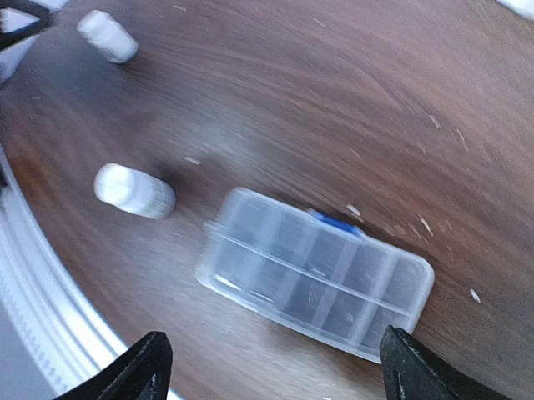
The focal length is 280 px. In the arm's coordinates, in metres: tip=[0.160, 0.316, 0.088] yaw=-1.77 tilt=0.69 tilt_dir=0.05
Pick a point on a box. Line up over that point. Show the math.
Box: pixel (315, 273)
Spot straight below the gripper: (302, 314)
Gap right in the image: about 0.009 m
Gap up in the image: about 0.026 m
Image right, in the arm's axes = (cos(yaw), sin(yaw)) = (cos(-1.77), sin(-1.77)) = (-0.198, -0.980)
Image up, in the arm's axes = (-sin(yaw), cos(yaw)) = (0.980, -0.198)
Move = gap right * image right + gap up * image up = 0.009 * (-0.198, -0.980) + 0.026 * (0.980, -0.198) = (0.024, -0.014) m
Target = tip + move = (0.160, 0.316) + (0.024, -0.014) = (0.184, 0.302) m
Length of the move = sqrt(0.024^2 + (-0.014)^2) = 0.028 m
Lined up before the move (within 0.02 m)? 0.028 >= 0.02, so no
